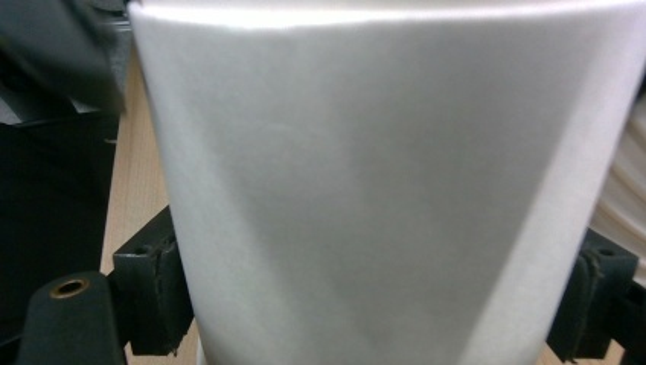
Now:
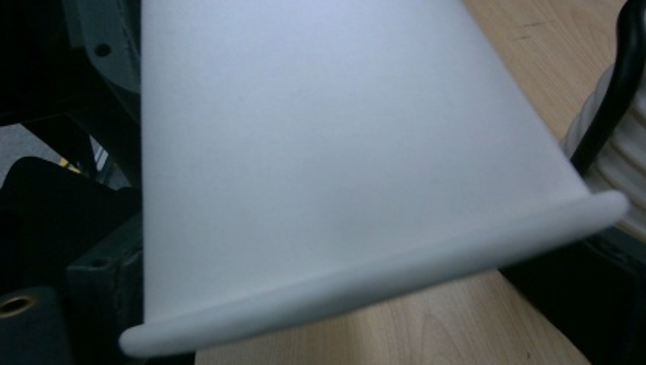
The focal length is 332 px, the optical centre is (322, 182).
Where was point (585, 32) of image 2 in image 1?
out of view
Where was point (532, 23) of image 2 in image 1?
out of view
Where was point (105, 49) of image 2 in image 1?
moved
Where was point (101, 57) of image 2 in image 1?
moved
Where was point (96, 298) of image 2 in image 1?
on the gripper
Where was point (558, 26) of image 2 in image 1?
out of view
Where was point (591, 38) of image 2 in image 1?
out of view
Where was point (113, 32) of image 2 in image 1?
moved
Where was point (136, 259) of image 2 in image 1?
on the gripper
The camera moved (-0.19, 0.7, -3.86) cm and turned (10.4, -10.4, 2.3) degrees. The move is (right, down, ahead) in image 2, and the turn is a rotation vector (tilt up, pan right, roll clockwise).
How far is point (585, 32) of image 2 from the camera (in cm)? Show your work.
In image 1: out of view, so can't triangulate
Depth ≈ 31.0 cm
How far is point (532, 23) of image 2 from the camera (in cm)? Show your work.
In image 1: out of view, so can't triangulate
Depth ≈ 33.2 cm
